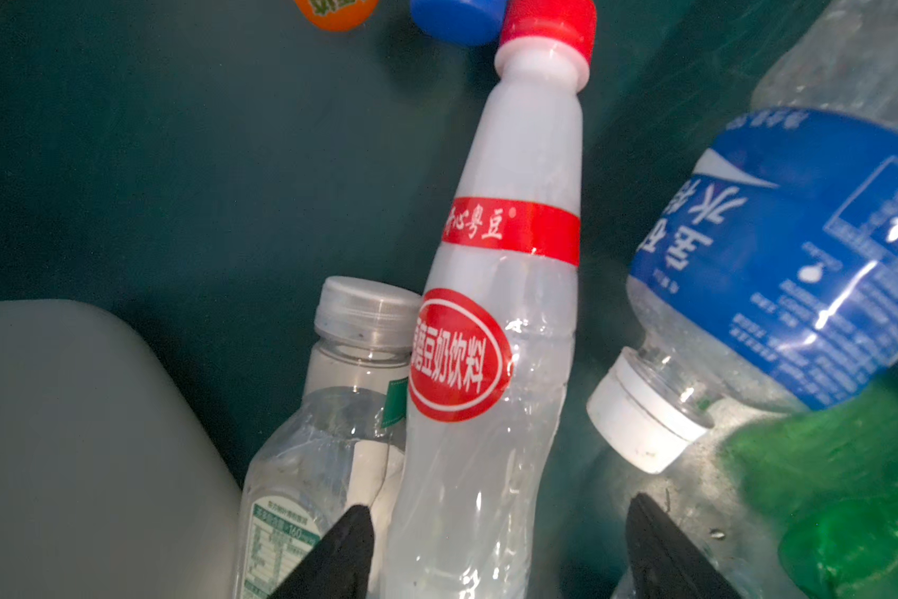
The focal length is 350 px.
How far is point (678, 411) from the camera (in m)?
0.100
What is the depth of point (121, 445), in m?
0.164
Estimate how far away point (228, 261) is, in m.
0.183
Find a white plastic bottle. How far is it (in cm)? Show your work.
Position in the image: (497, 315)
Edges: (427, 282), (576, 301)
Size in pixels = sqrt((576 - 427)^2 + (301 - 282)^2) = 150 px
Real size ≈ 4.6 cm
Distance = focal length * real size / size in pixels = 350 * 4.6 / 150 = 10.7 cm
